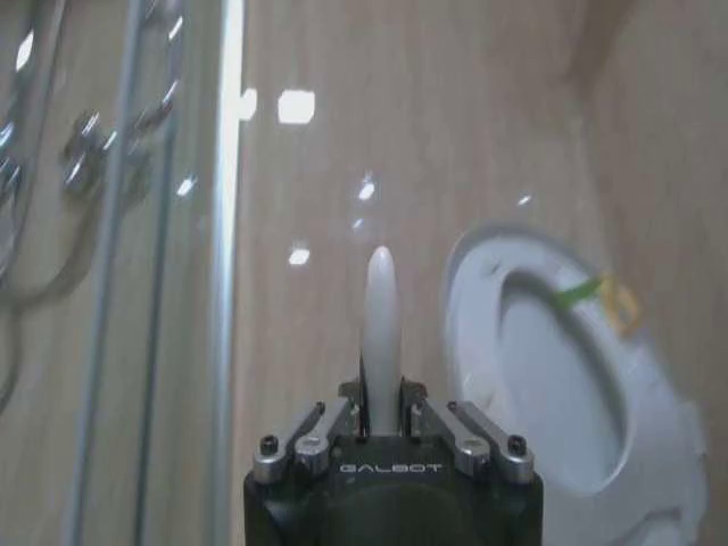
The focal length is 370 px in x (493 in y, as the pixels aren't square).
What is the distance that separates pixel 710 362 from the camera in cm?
74.1

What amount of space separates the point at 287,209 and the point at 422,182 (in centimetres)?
32.4

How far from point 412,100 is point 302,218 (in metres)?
0.371

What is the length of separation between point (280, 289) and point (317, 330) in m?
0.103

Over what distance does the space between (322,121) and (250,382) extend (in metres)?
0.480

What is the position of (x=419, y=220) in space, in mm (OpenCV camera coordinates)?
(118, -98, 867)

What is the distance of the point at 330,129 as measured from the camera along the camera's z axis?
88.5cm

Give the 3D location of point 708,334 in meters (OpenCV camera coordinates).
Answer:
(0.687, 0.091, 0.742)

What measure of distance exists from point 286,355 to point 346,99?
487mm

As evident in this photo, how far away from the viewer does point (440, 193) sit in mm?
891

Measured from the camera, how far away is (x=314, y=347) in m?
0.749

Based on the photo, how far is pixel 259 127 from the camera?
2.830 feet

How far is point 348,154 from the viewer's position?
2.893 ft

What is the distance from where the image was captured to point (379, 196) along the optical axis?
86.5cm

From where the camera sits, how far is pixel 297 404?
2.387 ft

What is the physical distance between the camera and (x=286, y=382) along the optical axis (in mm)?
726

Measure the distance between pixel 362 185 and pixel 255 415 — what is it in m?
0.442

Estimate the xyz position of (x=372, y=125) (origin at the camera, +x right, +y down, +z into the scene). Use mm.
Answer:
(9, -276, 905)
